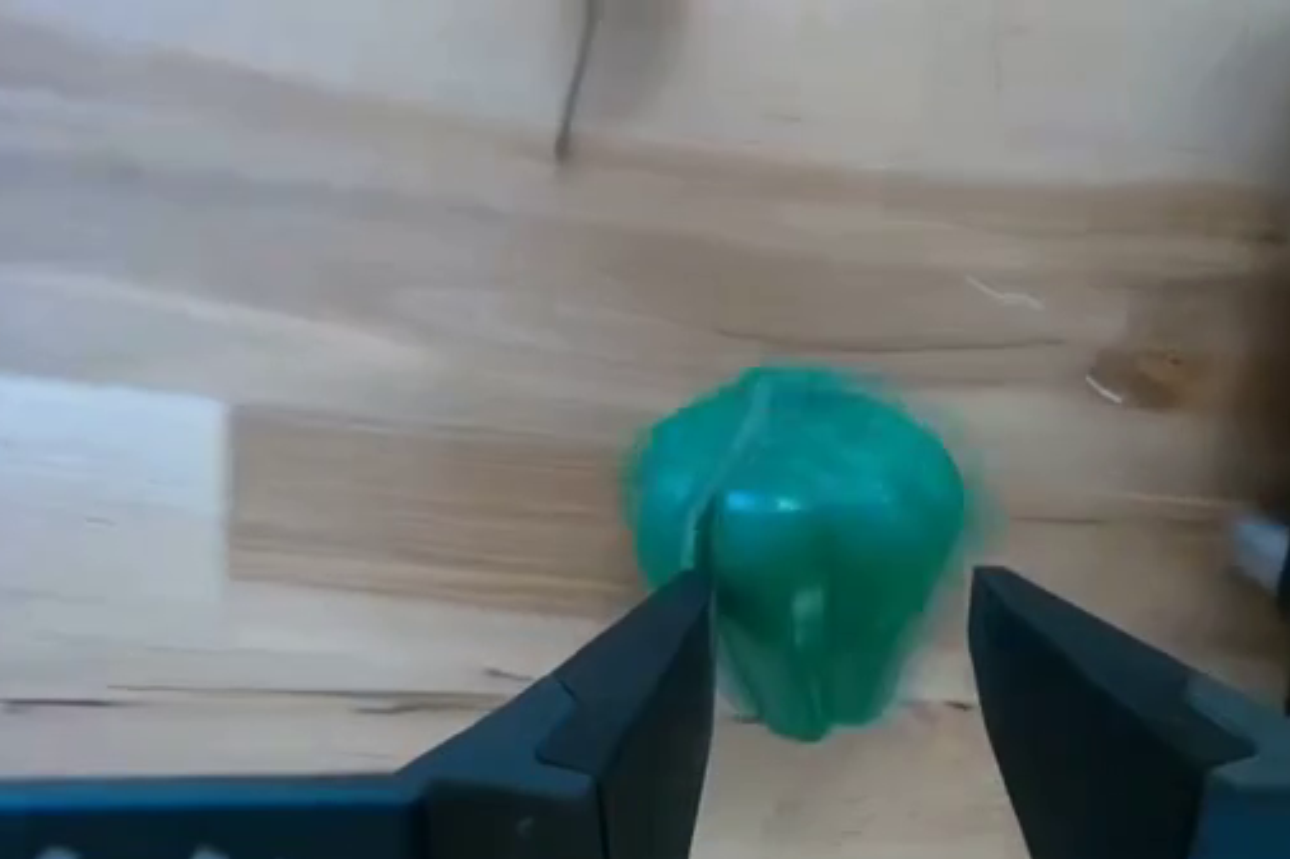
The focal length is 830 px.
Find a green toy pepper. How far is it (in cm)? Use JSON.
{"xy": [799, 511], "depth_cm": 11.9}
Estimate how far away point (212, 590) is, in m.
0.142
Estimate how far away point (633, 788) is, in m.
0.067
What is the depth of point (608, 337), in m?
0.138
